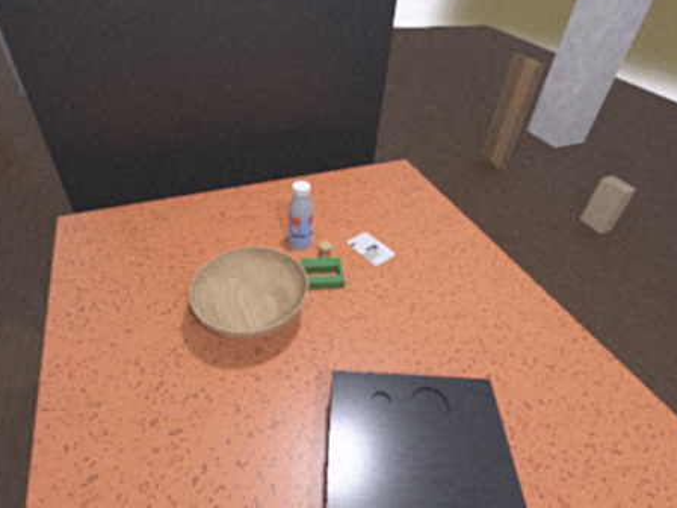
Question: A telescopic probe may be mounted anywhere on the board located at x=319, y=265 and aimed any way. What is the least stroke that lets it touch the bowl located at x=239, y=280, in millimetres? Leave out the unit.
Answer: 22

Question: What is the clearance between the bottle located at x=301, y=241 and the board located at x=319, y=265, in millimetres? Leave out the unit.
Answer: 40

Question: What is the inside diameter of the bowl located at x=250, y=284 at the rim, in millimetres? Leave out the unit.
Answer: 174

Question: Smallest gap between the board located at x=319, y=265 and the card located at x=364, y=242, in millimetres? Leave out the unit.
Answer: 52

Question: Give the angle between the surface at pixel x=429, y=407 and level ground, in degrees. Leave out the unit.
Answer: 0

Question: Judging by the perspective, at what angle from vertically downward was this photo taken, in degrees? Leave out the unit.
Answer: 47

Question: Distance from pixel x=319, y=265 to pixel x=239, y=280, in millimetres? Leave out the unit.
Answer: 143

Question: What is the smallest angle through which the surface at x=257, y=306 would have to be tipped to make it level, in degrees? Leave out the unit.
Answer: 0

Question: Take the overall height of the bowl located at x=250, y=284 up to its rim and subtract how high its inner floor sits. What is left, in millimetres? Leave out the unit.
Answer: 63

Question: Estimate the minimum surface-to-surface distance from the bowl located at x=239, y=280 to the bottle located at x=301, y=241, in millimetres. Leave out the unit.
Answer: 76

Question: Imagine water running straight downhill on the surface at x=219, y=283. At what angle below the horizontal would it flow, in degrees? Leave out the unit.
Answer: 48

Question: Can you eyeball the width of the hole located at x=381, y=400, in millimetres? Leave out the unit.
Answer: 26

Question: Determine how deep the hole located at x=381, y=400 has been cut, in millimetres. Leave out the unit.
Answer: 6

